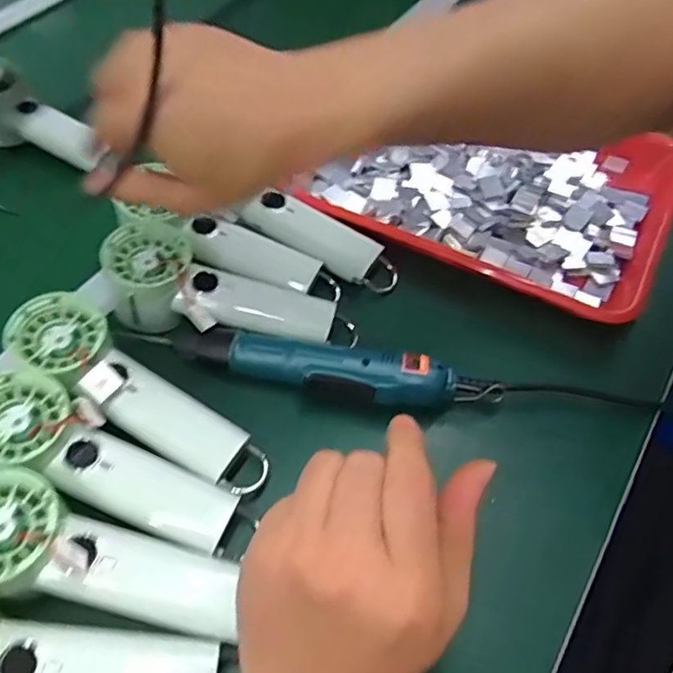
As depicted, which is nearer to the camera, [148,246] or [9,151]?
[148,246]

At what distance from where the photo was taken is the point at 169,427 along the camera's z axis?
374mm

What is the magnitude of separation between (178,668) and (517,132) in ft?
1.163

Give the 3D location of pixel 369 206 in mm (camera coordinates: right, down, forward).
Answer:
(29, -115, 524)

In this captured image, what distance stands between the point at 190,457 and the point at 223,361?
0.273ft

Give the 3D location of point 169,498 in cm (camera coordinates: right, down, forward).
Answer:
(-10.3, 9.9, 34.8)

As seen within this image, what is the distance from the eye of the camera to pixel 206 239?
0.464m

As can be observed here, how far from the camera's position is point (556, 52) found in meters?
0.333

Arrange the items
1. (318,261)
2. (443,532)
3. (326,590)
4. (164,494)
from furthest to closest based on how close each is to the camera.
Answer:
(318,261), (164,494), (443,532), (326,590)

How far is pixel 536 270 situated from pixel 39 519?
404mm

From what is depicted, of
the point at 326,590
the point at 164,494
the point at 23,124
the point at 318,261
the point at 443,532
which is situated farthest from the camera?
the point at 23,124

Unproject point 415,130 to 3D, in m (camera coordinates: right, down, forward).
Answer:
(0.042, -0.112, 0.324)

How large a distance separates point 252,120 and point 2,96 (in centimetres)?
38.4

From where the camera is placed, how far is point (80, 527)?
32.8 cm

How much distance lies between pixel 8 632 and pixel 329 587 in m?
0.197

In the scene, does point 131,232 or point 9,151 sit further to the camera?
point 9,151

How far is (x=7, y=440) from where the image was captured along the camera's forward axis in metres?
0.344

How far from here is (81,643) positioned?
294 mm

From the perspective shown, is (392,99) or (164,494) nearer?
(392,99)

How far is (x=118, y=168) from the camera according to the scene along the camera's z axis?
32.1 centimetres

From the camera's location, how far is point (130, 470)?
13.84 inches

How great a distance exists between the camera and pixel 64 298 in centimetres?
39.7

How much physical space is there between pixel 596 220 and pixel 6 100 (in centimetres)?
56.6
